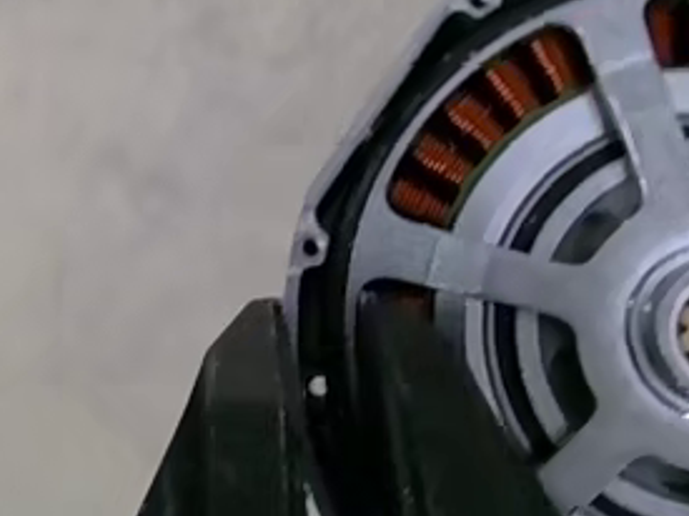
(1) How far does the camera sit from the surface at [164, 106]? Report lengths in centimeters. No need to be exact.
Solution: 19 centimeters
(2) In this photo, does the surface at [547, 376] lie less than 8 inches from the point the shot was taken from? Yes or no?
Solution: yes
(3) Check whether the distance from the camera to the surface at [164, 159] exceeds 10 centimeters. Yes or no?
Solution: yes
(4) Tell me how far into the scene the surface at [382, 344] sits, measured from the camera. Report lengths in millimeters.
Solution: 85 millimeters
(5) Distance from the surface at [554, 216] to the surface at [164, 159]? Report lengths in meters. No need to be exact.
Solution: 0.10 meters
